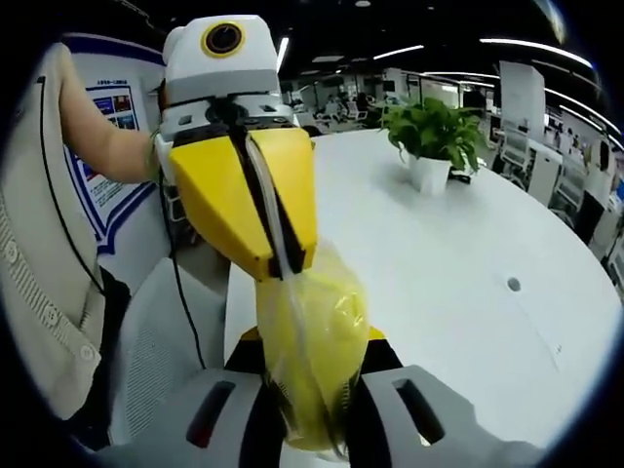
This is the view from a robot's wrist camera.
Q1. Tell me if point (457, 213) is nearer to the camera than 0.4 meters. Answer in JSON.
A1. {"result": false}

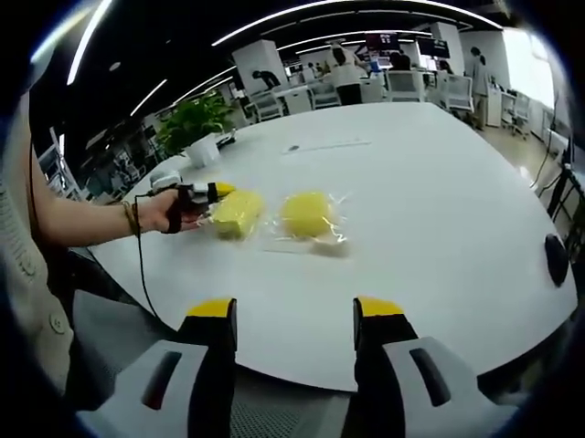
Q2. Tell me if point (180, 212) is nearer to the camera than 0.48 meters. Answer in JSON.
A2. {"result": true}

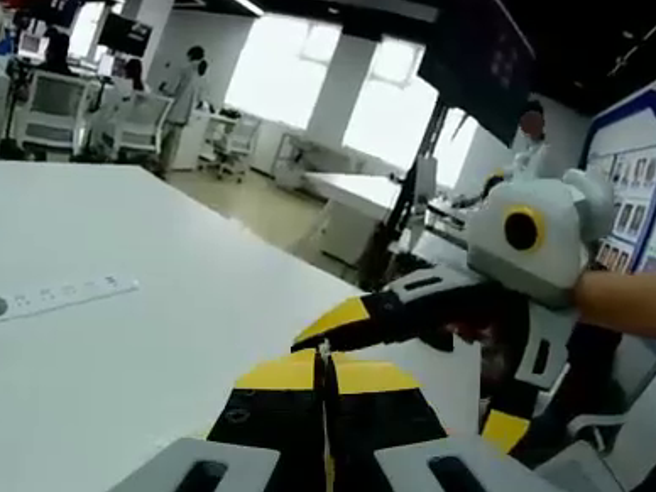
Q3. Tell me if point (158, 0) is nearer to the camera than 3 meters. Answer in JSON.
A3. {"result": false}

